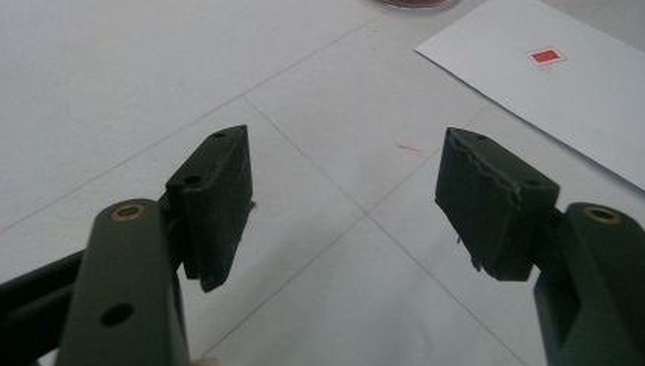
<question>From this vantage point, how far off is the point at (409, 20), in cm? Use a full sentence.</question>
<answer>The point at (409, 20) appears at a camera distance of 21.3 centimetres.</answer>
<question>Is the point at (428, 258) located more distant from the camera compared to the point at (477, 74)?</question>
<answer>No.</answer>
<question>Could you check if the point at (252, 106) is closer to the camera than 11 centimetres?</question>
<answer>No.</answer>
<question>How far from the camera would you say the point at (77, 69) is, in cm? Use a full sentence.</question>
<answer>In this image, the depth of the point at (77, 69) is roughly 18.2 centimetres.</answer>
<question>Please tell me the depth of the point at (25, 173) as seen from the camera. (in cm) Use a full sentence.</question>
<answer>The image puts the point at (25, 173) at a depth of 14.7 centimetres.</answer>
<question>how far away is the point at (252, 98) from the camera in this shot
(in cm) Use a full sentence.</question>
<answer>The z-distance from the camera to the point at (252, 98) is 17.5 centimetres.</answer>
